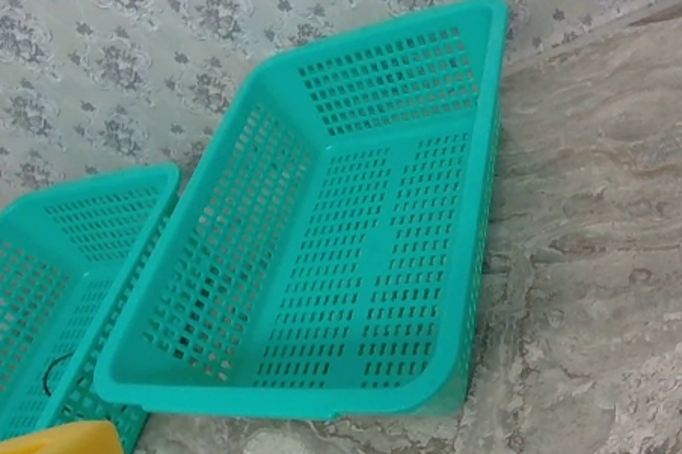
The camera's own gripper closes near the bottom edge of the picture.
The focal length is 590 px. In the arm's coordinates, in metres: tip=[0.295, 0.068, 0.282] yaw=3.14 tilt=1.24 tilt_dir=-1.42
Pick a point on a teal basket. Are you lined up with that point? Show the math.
Teal basket: at (308, 284)
Where the gripper would land if it went straight down: below the image
Offset right in the image ≈ -0.207 m
Offset up in the image ≈ 0.274 m
Image right, in the arm's axes = (cos(yaw), sin(yaw)) = (cos(3.14), sin(3.14)) = (-1.000, 0.002)
Image up, in the arm's axes = (-sin(yaw), cos(yaw)) = (-0.002, -1.000)
Move = offset right × image right + offset up × image up = -0.207 × (-1.000, 0.002) + 0.274 × (-0.002, -1.000) = (0.206, -0.274) m
Goal = tip + move = (0.295, 0.068) + (0.206, -0.274) = (0.501, -0.206) m
Length of the move = √(0.206² + (-0.274)²) = 0.343 m
Lined up (within 0.02 m)? 0.343 ≥ 0.02, so no
